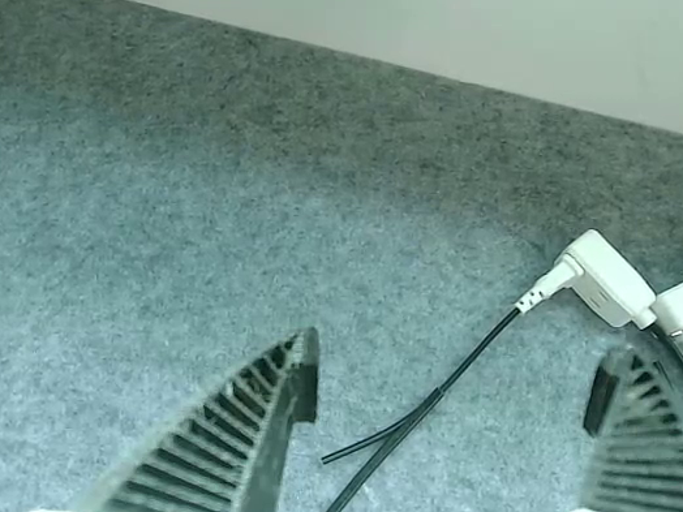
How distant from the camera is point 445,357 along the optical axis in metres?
0.319

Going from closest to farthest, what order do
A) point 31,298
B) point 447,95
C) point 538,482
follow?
point 538,482, point 31,298, point 447,95

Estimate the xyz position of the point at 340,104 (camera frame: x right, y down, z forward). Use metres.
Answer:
(0.000, -0.099, 0.381)

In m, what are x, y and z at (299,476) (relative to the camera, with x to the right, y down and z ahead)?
(-0.021, 0.110, 0.298)

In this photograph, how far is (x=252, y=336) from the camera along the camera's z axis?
32.6 centimetres

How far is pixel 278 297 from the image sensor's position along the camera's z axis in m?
0.334

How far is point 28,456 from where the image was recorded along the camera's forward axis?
0.305 metres

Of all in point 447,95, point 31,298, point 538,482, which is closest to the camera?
point 538,482

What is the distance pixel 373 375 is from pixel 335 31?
22.2 cm

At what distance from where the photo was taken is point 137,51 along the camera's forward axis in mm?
402

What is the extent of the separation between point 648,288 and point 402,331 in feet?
0.426

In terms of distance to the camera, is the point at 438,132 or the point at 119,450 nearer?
the point at 119,450

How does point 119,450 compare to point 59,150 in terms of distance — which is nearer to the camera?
point 119,450

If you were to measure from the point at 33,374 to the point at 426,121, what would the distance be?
0.884 feet

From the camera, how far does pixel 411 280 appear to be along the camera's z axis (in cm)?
33.6

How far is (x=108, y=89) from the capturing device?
1.284ft

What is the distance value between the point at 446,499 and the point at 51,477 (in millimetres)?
196

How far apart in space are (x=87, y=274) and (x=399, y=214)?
18.3 centimetres

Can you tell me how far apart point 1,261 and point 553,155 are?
0.334 meters

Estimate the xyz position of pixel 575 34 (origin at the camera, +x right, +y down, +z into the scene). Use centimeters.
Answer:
(13.2, -12.5, 32.7)

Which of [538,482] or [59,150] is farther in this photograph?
[59,150]

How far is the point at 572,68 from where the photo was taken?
34.7cm

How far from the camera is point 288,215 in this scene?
353 millimetres
